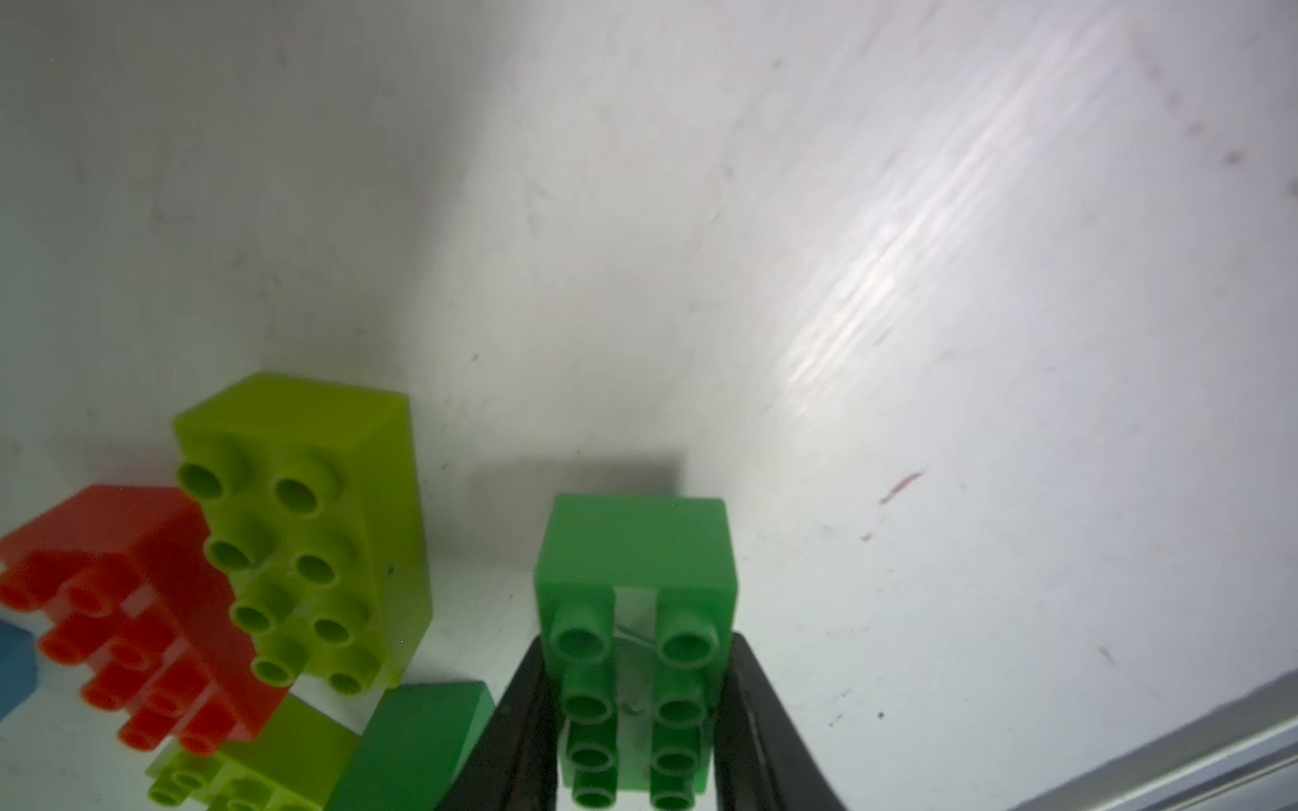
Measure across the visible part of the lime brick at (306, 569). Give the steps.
Real size ≈ 6.4 cm
Edges: (285, 376), (319, 678)
Size in the image = √((319 - 285)² + (678 - 376)²) = 304 px
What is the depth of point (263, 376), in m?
0.092
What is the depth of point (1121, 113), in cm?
6.6
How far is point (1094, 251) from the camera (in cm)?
7.4
